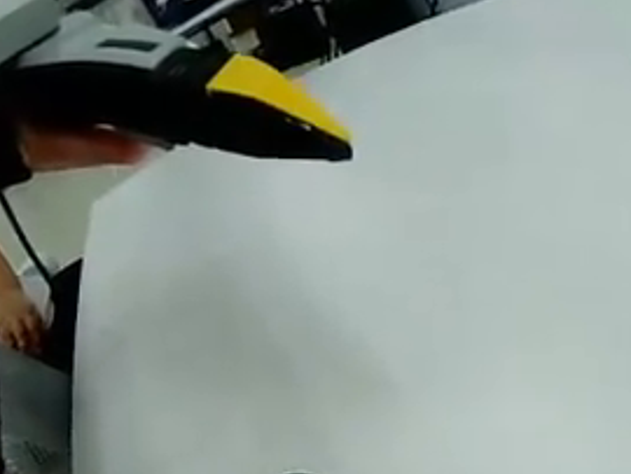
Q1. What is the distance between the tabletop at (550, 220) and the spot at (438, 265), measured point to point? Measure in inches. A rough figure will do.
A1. Around 2 in

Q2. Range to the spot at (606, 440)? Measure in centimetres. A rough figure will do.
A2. Around 11 cm

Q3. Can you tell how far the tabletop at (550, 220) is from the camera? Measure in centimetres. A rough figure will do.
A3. Around 19 cm

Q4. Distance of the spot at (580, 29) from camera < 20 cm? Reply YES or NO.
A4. NO

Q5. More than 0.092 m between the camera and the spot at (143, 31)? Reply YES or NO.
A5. YES

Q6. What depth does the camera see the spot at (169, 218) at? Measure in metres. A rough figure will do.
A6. Around 0.35 m

